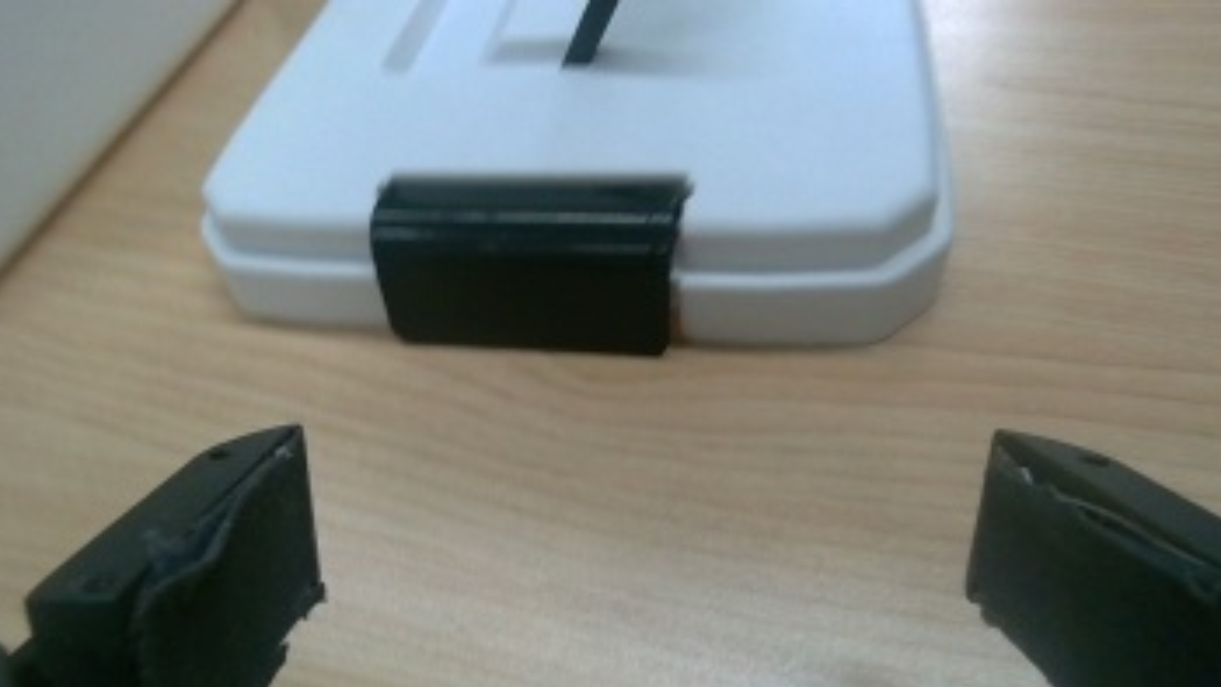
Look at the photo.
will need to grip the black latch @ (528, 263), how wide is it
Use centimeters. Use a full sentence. The black latch @ (528, 263) measures 3.8 cm across.
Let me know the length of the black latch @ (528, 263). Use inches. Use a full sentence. The longest visible dimension of the black latch @ (528, 263) is 2.7 in.
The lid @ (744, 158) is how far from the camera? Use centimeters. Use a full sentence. In this image, the depth of the lid @ (744, 158) is roughly 16.6 cm.
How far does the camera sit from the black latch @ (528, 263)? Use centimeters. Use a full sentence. Along the camera's viewing axis, the black latch @ (528, 263) is 16.5 cm out.
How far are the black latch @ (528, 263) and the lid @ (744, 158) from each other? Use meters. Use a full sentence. In the real scene, the black latch @ (528, 263) and the lid @ (744, 158) are separated by 0.053 m, point to point.
